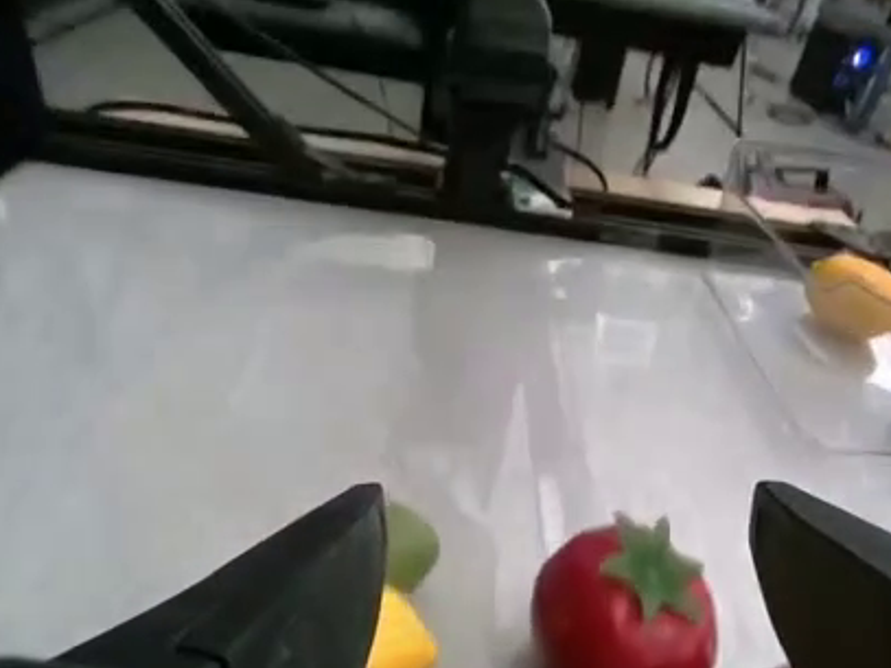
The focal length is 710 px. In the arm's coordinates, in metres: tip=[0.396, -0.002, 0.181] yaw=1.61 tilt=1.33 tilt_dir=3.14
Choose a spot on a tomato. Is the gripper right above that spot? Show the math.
Tomato: at (622, 616)
Where the gripper would land: below the picture
Gap right in the picture ≈ 0.053 m
Gap up in the picture ≈ 0.084 m
Picture right, in the arm's axes = (cos(yaw), sin(yaw)) = (cos(1.61), sin(1.61)) = (-0.039, 0.999)
Picture up, in the arm's axes = (-sin(yaw), cos(yaw)) = (-0.999, -0.039)
Move = gap right · picture right + gap up · picture up = 0.053 · (-0.039, 0.999) + 0.084 · (-0.999, -0.039) = (-0.086, 0.050) m
Goal = tip + move = (0.396, -0.002) + (-0.086, 0.050) = (0.310, 0.048) m
Distance to move = √((-0.086)² + 0.050²) = 0.099 m
Lined up (within 0.02 m)? 0.099 ≥ 0.02, so no
